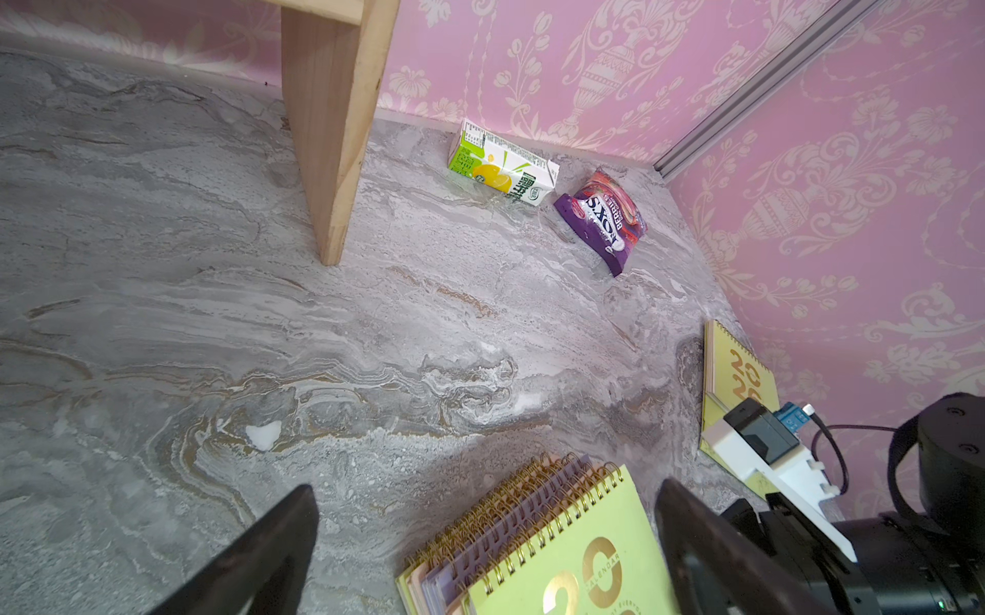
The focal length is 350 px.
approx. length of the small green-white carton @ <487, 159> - 14 cm
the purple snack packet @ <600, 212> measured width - 11 cm
